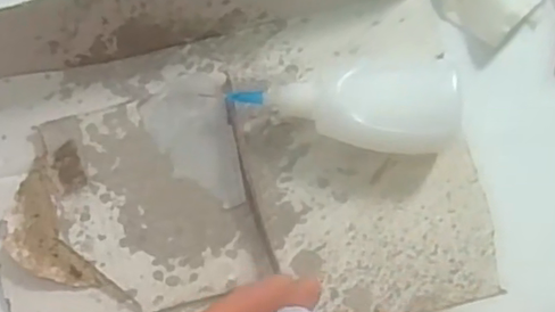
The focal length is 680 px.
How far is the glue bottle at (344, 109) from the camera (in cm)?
31.5
